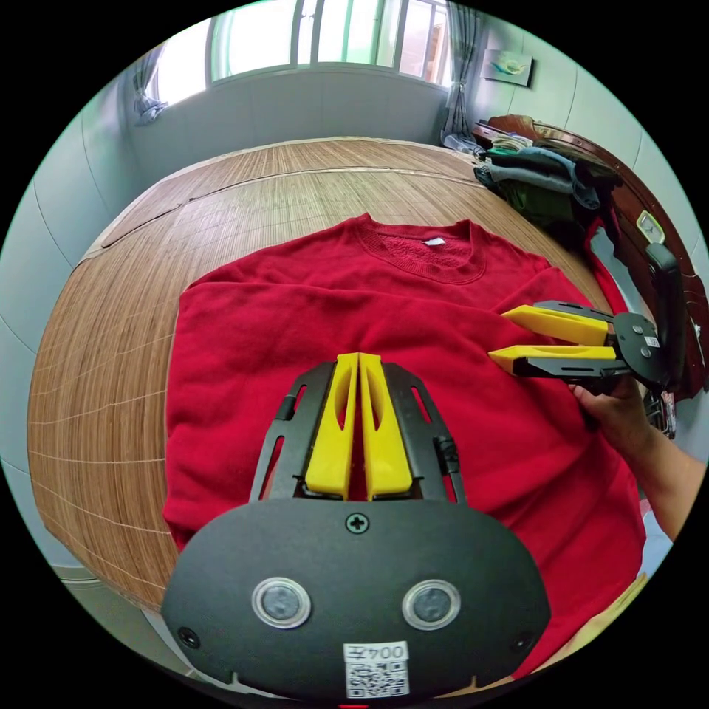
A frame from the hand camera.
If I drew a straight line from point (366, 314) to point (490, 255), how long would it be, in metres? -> approx. 0.280 m
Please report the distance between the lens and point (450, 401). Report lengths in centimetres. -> approx. 17.7 cm
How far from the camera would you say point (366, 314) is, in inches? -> approx. 7.9 in
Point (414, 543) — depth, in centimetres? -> approx. 4.1 cm
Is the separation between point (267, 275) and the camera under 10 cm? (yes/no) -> no
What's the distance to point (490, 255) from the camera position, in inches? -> approx. 11.5 in
